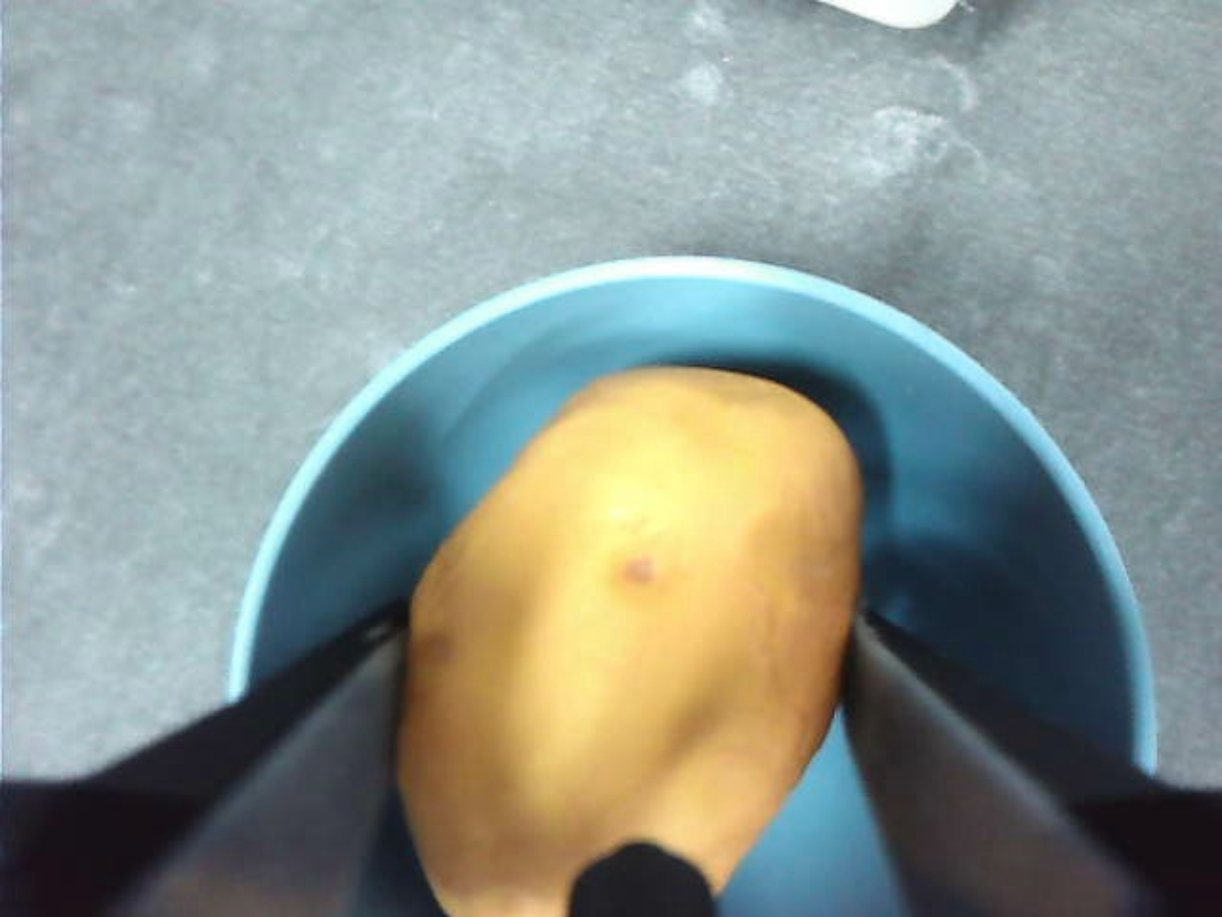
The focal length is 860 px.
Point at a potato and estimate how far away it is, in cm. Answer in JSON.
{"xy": [631, 621], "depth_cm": 9.8}
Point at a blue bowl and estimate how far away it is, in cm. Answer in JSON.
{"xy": [990, 553], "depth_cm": 13.4}
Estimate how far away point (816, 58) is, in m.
0.18
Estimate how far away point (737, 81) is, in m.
0.18
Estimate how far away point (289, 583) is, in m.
0.12
